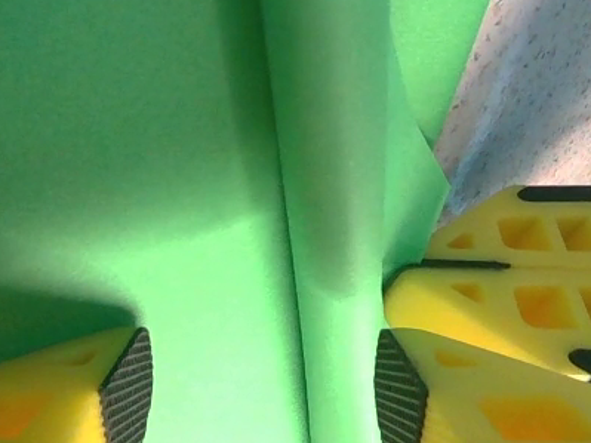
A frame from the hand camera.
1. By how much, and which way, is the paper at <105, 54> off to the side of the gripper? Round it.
Roughly 2cm left for the paper at <105, 54>.
